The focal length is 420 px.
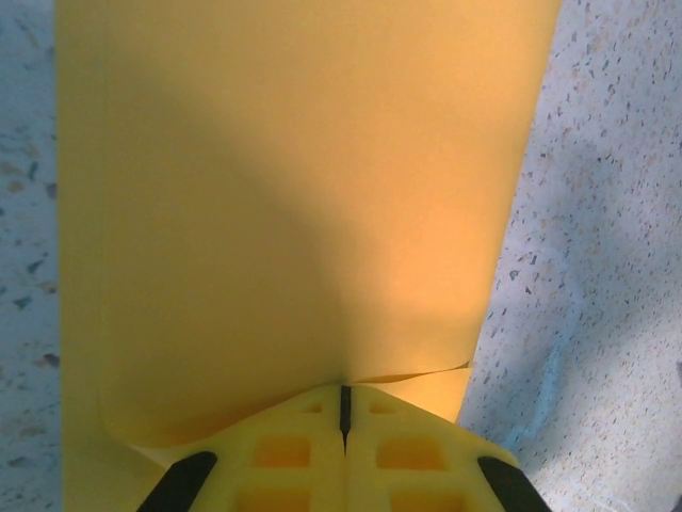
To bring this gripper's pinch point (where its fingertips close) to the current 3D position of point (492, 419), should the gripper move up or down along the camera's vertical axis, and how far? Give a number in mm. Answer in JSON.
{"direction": "down", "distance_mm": 22}

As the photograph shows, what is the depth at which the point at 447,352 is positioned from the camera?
0.11 m

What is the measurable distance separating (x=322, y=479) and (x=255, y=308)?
31mm

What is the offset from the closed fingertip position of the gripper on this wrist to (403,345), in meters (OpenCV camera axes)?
(0.014, -0.012, 0.008)

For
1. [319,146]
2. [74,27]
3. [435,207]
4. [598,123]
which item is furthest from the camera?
[598,123]

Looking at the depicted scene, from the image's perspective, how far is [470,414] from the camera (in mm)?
130

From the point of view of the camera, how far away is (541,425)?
16.5 centimetres

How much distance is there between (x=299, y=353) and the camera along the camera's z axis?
0.276 ft

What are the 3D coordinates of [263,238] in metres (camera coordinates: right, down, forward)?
(-0.013, -0.003, 0.072)

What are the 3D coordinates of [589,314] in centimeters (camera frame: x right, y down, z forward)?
(9.8, 2.3, 16.2)

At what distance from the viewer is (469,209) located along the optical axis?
3.98 inches

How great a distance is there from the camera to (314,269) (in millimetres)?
80

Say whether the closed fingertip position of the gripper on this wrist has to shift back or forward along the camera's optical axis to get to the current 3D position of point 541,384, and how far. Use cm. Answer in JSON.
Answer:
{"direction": "forward", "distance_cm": 6.1}

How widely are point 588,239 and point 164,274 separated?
0.14 m

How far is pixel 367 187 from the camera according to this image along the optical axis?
3.22 inches

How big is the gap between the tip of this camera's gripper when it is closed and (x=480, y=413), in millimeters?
62

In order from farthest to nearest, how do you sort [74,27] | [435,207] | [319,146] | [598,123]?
[598,123] → [435,207] → [319,146] → [74,27]

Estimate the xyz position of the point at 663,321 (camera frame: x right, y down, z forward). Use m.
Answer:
(0.174, 0.036, 0.222)

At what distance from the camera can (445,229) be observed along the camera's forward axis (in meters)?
0.10

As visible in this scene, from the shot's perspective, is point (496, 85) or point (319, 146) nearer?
point (319, 146)

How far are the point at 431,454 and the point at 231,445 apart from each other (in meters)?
0.03

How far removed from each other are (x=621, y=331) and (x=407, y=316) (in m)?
0.14

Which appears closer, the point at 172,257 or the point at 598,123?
the point at 172,257

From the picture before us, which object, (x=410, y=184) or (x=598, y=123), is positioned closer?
(x=410, y=184)

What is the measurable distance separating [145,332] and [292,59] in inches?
1.95

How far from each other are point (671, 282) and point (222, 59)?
0.24 m

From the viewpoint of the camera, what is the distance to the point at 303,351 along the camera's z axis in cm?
8.5
